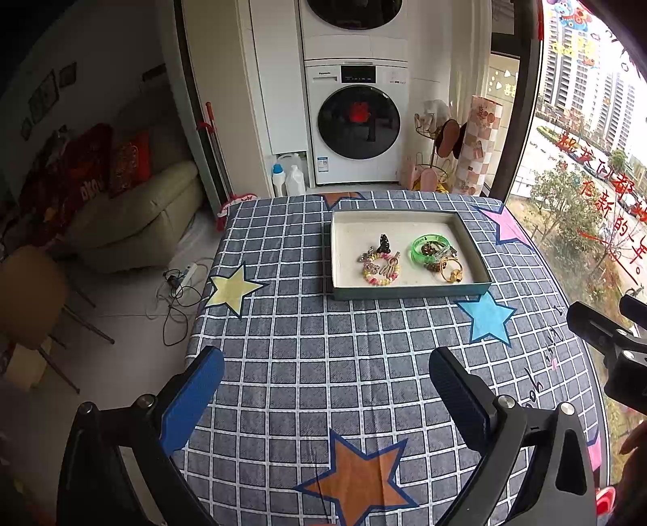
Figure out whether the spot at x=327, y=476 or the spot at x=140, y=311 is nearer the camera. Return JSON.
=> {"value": "spot at x=327, y=476"}
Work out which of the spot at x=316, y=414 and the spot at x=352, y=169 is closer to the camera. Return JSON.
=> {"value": "spot at x=316, y=414"}
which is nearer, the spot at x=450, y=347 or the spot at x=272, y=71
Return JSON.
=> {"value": "spot at x=450, y=347"}
